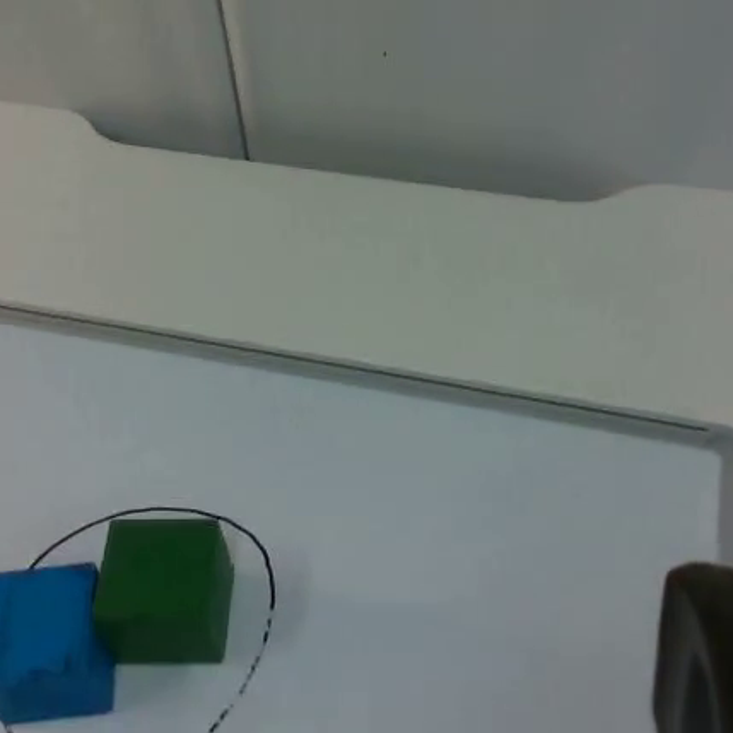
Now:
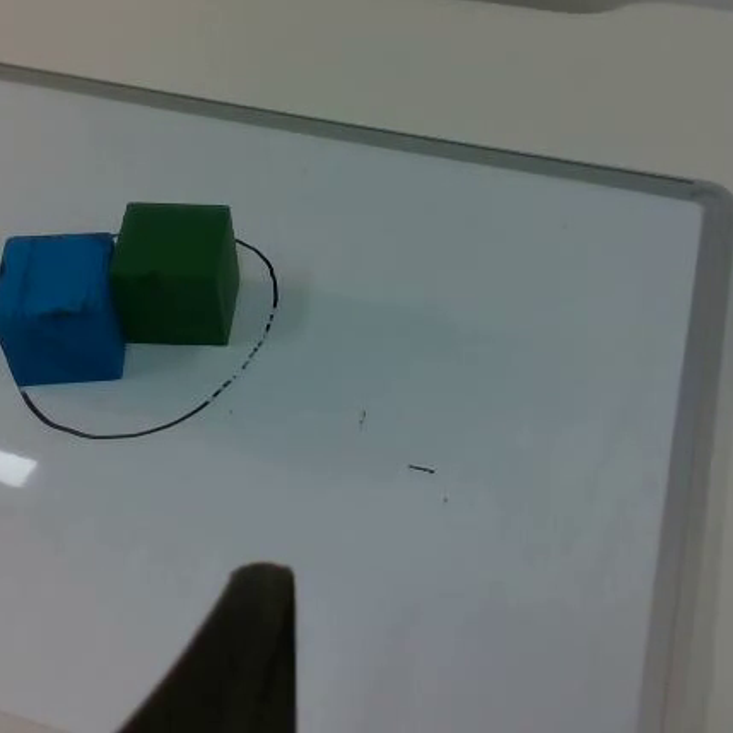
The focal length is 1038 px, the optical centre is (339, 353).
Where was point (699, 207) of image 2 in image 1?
[716, 456]
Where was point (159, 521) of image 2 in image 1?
out of view
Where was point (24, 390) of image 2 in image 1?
[10, 727]
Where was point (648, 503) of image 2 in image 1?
out of view
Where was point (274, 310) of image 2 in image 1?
[271, 612]
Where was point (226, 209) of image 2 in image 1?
[216, 523]
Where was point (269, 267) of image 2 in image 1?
[264, 556]
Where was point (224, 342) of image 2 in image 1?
[219, 659]
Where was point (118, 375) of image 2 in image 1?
[109, 707]
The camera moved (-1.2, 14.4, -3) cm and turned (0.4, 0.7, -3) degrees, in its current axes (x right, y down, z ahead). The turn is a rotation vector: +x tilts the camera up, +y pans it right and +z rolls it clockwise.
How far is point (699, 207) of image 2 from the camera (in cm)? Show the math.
Same point in image 1: (716, 456)
Lens distortion: small
With the camera's turn undone = (716, 456) rotated by (-0.4, -0.7, 3) degrees = (696, 482)
Shift in y = 482 - 207 = 275 px
Pixels from centre = 482 - 353 = 129 px
Depth = (focal length * move down - pixels from centre * move ahead) / shift = (1038 * 14.4 - 129 * (-3)) / 275 = (14947.2 - (-387)) / 275 = 15334.2 / 275 = 55.8 cm
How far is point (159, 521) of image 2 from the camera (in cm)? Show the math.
Same point in image 1: out of view, so can't triangulate
Estimated depth ~ 44.0 cm
